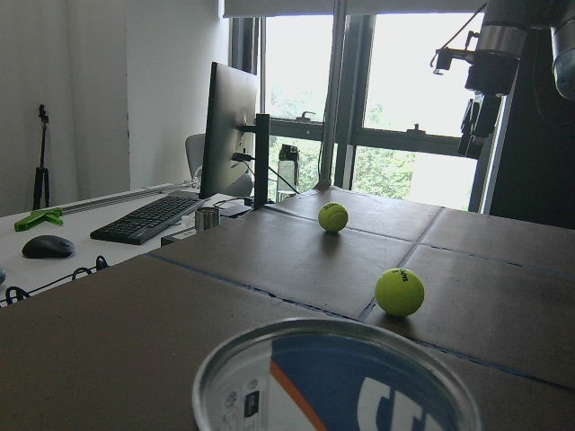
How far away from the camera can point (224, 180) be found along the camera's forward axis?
114.4cm

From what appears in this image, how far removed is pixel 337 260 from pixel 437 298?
0.638 feet

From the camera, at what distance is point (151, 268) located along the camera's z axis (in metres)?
0.690

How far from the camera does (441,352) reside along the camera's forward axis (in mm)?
516

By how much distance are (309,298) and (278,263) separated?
13.7cm

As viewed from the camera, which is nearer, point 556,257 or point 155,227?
point 556,257

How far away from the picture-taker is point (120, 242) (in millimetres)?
1057

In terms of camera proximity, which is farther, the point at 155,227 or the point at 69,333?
the point at 155,227

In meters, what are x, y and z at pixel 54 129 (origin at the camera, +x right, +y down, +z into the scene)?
(-1.351, -0.511, 2.413)

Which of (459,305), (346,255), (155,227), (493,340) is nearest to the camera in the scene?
(493,340)

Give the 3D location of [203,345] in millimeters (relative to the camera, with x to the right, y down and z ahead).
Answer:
(-99, 150, 492)

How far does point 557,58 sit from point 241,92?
2.534 feet

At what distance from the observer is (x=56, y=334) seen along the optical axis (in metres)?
0.489

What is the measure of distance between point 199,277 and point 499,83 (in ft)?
1.849

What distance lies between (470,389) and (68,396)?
1.342 feet

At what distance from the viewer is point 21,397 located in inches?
15.29

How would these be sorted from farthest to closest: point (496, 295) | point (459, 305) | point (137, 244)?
point (137, 244) > point (496, 295) > point (459, 305)

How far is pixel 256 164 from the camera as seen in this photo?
1238mm

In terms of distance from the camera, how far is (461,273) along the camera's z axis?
0.772m

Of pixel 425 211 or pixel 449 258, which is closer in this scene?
pixel 449 258

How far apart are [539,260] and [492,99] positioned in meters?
0.404

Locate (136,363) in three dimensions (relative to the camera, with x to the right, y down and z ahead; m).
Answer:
(-0.164, 0.157, 0.450)

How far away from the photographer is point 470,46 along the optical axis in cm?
71.4
